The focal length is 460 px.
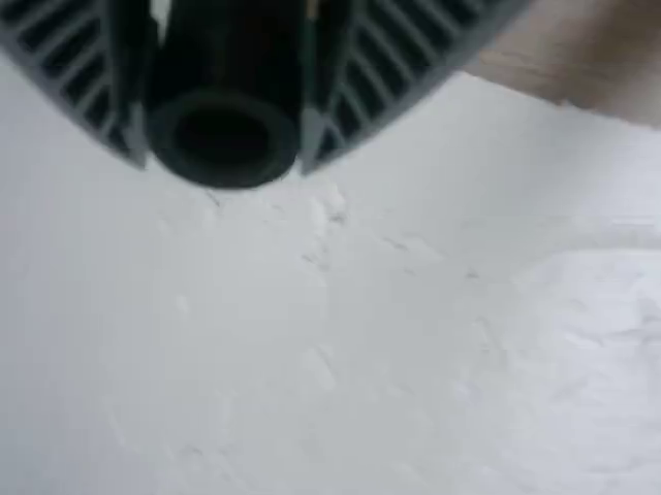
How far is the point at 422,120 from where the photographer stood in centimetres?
24.8

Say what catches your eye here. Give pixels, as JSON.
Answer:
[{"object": "black sleeve", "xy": [223, 134]}]

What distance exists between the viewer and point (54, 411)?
0.262m

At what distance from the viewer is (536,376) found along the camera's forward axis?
26.2 centimetres

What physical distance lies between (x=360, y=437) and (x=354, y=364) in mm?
42

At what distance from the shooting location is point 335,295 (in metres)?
0.258

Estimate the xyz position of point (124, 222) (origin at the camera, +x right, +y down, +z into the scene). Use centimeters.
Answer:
(-11.7, -1.4, 25.3)

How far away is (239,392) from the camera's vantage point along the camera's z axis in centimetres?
26.2

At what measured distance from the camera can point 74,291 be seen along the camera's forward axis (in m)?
0.256

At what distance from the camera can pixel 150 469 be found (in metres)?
0.264

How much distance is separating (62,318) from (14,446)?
0.081 metres

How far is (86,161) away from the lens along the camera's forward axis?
0.815ft

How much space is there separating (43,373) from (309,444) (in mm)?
153

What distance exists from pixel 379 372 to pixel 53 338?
18.2 centimetres

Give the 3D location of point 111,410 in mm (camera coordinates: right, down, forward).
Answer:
(-129, 92, 262)
